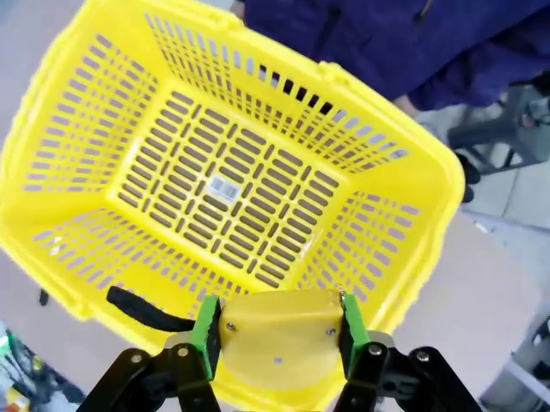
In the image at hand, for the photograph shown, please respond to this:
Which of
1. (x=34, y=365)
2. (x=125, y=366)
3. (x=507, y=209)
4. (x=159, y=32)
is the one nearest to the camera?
(x=125, y=366)

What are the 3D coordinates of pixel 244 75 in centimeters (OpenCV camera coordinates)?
(-2.7, -12.2, 25.8)

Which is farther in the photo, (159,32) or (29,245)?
(159,32)

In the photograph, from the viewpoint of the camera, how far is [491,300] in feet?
1.40

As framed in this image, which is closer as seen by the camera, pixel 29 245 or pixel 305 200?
pixel 29 245

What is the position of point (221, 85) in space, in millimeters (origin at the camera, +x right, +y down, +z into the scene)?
(-58, -138, 315)

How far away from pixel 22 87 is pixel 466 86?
69.7cm

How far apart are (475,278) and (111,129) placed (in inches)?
21.98

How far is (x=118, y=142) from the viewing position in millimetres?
345

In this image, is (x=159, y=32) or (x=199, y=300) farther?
(x=199, y=300)

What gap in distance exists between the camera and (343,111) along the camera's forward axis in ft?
0.77

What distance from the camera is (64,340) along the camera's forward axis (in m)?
0.41

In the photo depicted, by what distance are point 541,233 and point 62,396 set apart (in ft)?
4.92

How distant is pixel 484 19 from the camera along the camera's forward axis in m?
0.22

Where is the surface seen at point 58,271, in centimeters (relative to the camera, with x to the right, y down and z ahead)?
(-18.6, 5.1, 21.8)

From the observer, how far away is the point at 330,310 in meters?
0.12

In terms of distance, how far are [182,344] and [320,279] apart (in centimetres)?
25.1

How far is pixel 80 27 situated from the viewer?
7.55 inches

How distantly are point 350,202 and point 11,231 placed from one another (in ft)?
1.20

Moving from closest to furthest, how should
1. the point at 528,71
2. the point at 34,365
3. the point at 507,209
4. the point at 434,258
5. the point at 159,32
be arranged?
the point at 434,258
the point at 159,32
the point at 528,71
the point at 34,365
the point at 507,209

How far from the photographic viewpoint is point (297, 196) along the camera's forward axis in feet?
1.28

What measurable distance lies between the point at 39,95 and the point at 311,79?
225mm

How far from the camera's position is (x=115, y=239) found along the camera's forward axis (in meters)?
0.32
